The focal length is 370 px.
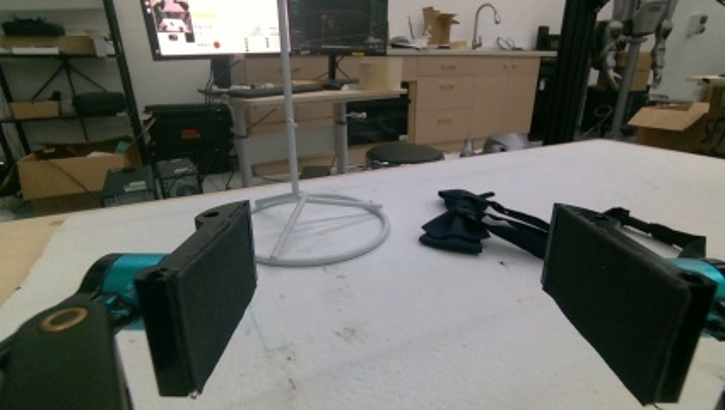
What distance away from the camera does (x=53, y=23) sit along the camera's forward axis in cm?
231.0

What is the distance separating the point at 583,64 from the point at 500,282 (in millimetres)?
1462

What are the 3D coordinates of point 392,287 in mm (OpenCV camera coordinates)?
(19, 53, 237)

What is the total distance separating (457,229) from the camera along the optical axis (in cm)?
28.6

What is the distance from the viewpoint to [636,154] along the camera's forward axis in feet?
1.810

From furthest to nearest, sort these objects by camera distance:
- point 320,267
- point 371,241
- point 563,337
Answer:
1. point 371,241
2. point 320,267
3. point 563,337

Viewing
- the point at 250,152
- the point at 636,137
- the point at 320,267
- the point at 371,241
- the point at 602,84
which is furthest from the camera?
the point at 602,84

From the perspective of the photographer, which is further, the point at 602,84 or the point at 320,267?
the point at 602,84

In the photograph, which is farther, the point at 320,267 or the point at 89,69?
the point at 89,69

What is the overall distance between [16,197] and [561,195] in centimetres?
296.9

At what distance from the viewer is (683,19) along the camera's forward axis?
130.75 inches

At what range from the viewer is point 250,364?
177 millimetres

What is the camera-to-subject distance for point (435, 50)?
2.790m

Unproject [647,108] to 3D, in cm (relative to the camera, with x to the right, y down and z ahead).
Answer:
(152.0, -51.5, 196.7)

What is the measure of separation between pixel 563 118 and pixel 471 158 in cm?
108.3

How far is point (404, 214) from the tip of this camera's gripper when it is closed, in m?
0.236

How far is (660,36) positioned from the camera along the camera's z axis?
297.8cm

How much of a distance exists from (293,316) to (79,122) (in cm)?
301.9

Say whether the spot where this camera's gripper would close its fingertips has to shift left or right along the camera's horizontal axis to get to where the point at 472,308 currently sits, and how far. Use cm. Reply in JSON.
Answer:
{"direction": "right", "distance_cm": 5.5}

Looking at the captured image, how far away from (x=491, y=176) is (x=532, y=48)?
3619 millimetres

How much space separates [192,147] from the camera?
255.2 centimetres

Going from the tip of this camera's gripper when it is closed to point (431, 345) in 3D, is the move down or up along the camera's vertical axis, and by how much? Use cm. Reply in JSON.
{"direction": "down", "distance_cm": 6.5}

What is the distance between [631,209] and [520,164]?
0.538 feet

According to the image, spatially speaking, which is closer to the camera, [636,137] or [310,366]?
[310,366]

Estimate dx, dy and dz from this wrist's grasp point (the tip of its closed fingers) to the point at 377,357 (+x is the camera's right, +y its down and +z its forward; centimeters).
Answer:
(-0.3, 6.7, 6.7)

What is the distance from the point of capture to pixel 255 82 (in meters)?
2.385

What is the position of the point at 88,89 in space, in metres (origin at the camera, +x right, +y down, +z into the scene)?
(-1.904, -0.798, 2.550)
